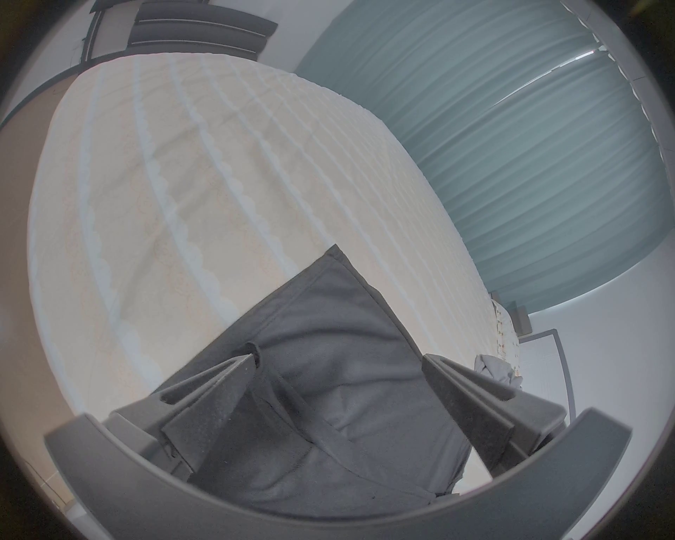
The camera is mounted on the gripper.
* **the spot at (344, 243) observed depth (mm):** 261
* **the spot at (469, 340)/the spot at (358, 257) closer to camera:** spot at (358, 257)
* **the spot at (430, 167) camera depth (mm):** 1194
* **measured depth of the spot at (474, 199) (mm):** 1120
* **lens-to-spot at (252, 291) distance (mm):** 157
